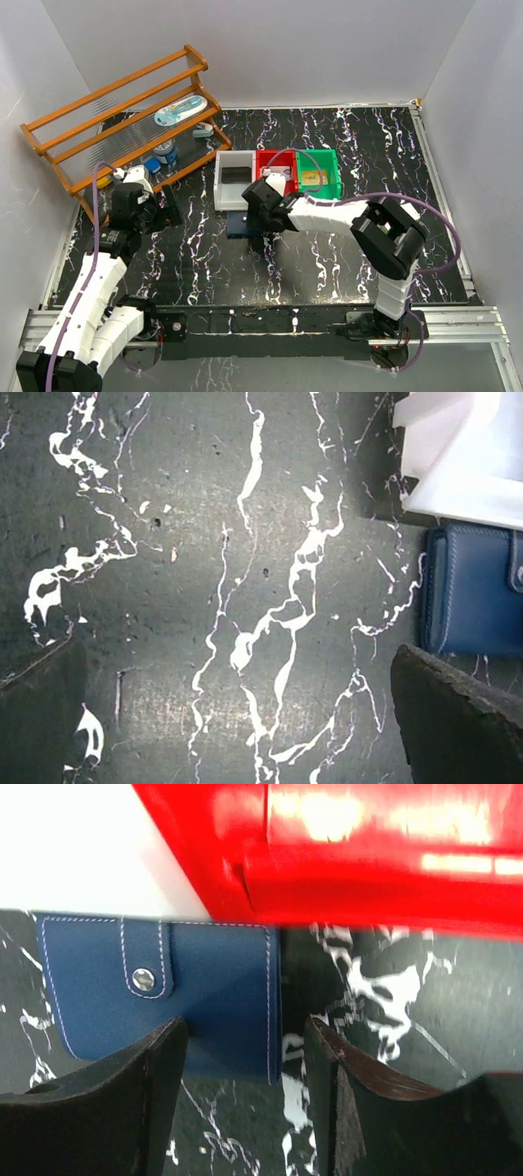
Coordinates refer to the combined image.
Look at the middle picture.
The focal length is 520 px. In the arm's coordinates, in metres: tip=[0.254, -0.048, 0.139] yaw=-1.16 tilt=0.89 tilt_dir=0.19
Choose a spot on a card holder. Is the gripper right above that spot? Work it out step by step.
Card holder: at (479, 596)
Spot straight below the gripper: (172, 618)
Offset right in the image ≈ 0.172 m
Offset up in the image ≈ 0.012 m
Image right, in the arm's axes = (cos(yaw), sin(yaw)) = (cos(-1.16), sin(-1.16)) = (0.399, -0.917)
Image up, in the arm's axes = (-sin(yaw), cos(yaw)) = (0.917, 0.399)
Move = offset right * image right + offset up * image up = 0.172 * (0.399, -0.917) + 0.012 * (0.917, 0.399) = (0.080, -0.153) m
New position = tip + move = (0.254, -0.048) + (0.080, -0.153) = (0.334, -0.201) m
Distance to move = sqrt(0.080^2 + (-0.153)^2) = 0.173 m
Lined up (within 0.02 m)? 0.173 >= 0.02, so no
